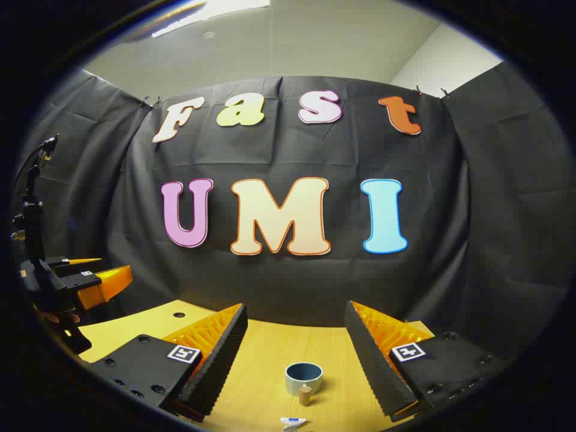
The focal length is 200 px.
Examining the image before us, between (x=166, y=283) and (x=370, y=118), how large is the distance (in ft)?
4.330

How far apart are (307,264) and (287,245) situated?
11.0 centimetres

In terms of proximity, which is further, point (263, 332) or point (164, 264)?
point (164, 264)

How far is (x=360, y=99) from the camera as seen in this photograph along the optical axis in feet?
2.446

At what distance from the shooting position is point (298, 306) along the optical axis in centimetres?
66.5

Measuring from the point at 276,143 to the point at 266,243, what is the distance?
0.462 metres

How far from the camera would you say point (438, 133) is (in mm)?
647

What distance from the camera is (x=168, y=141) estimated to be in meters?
0.692

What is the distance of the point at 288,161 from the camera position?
0.739m

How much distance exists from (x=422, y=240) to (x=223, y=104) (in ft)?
3.652

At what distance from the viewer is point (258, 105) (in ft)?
2.526

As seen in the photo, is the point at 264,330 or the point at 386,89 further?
the point at 386,89

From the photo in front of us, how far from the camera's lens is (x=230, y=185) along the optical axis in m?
0.718

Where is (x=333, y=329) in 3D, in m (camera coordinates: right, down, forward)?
(0.167, 0.485, 0.590)

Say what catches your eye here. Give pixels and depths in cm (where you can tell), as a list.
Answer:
- wooden desktop (267, 360): 40.3 cm
- small wooden peg (305, 394)

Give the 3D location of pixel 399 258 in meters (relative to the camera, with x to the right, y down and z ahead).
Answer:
(0.419, 0.182, 0.617)

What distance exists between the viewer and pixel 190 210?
2.356 feet

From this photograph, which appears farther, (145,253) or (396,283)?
(145,253)
